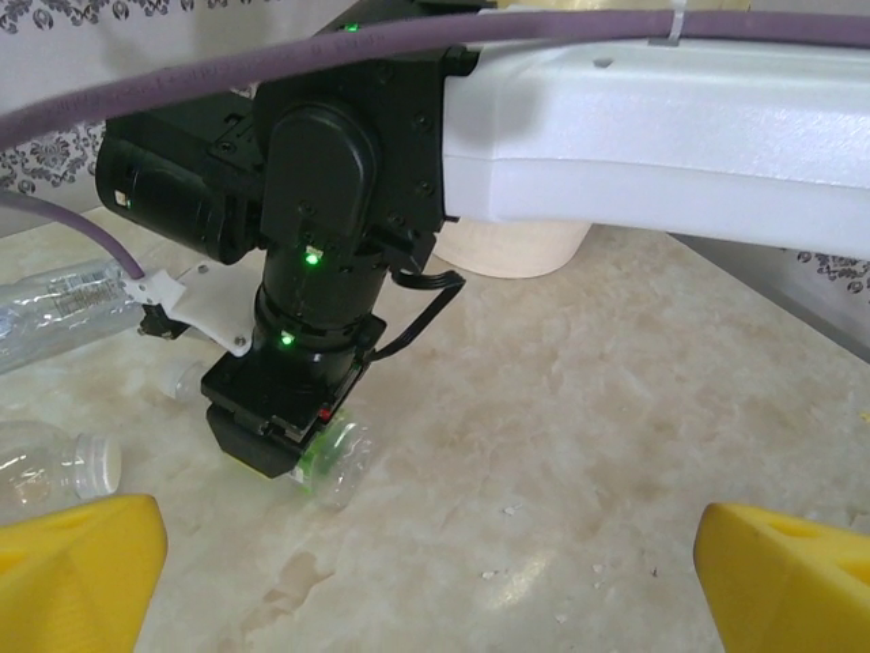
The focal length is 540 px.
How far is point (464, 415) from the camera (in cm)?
44.9
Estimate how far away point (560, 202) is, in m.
0.175
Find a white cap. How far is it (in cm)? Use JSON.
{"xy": [98, 455], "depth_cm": 33.1}
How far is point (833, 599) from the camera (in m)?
0.065
